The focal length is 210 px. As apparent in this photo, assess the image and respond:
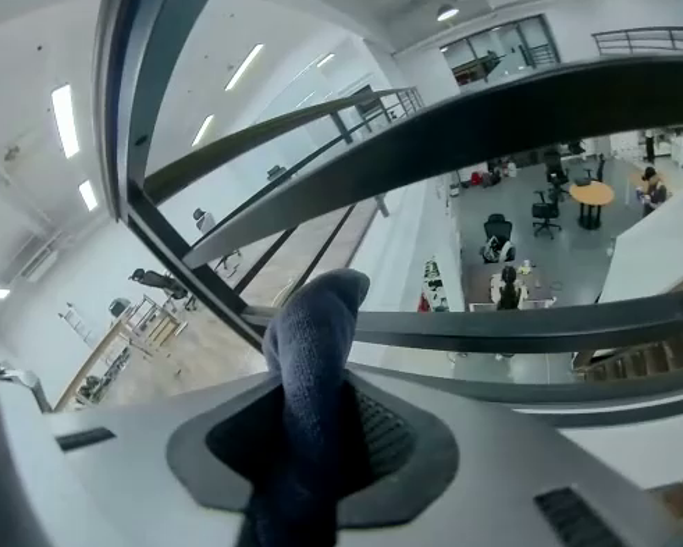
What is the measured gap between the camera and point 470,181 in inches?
259.08

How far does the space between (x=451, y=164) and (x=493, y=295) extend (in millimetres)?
3533

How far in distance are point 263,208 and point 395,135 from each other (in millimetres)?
115

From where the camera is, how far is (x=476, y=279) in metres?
3.476

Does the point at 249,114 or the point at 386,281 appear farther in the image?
the point at 249,114

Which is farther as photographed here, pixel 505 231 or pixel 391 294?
pixel 505 231

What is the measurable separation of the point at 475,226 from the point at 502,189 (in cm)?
207.5

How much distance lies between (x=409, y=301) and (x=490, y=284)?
2.923 metres

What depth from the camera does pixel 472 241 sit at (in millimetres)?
4852

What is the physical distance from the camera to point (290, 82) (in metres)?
3.836

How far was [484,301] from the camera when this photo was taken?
2982 mm

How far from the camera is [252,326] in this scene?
47.8cm

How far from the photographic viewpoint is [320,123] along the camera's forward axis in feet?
14.044

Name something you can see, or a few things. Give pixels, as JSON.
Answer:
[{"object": "cloth", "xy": [312, 336]}]

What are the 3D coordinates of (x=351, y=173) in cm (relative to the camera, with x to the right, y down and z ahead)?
(0.7, -6.1, 12.2)

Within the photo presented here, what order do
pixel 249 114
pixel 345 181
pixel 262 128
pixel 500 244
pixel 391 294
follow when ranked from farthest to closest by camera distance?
pixel 249 114
pixel 500 244
pixel 391 294
pixel 262 128
pixel 345 181

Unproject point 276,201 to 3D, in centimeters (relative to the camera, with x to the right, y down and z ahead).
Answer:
(-5.1, -5.7, 15.5)

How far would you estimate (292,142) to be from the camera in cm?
487.9
